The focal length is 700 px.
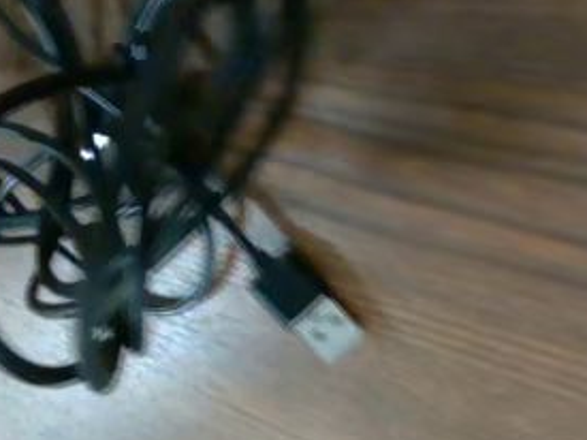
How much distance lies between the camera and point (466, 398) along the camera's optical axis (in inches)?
6.57

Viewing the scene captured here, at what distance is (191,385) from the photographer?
0.726 ft

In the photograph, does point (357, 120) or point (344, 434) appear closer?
point (357, 120)

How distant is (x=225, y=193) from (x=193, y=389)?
0.071m

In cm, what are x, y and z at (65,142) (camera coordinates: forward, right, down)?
(20.1, -6.8, -2.3)

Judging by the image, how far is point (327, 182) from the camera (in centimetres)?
17.1

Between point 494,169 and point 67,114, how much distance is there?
0.394 feet

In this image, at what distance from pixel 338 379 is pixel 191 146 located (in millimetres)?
74

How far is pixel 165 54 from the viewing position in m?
0.177

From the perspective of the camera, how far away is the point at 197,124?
0.186 m

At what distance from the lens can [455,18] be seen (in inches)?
5.70

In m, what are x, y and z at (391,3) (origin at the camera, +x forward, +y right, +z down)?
(0.151, 0.020, -0.045)

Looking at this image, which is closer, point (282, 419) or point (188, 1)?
point (188, 1)

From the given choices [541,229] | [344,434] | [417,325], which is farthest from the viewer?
[344,434]

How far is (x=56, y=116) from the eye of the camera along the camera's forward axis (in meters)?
0.206

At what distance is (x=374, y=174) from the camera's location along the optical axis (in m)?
0.164

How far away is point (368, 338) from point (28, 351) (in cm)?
16.1

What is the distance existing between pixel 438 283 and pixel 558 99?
0.154 ft

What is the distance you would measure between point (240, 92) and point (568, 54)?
7.6cm

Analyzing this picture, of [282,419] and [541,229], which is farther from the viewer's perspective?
[282,419]

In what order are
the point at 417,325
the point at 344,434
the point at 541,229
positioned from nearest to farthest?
1. the point at 541,229
2. the point at 417,325
3. the point at 344,434

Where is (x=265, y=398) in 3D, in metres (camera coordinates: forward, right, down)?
(0.204, -0.009, 0.053)

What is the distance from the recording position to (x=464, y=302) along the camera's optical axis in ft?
0.527
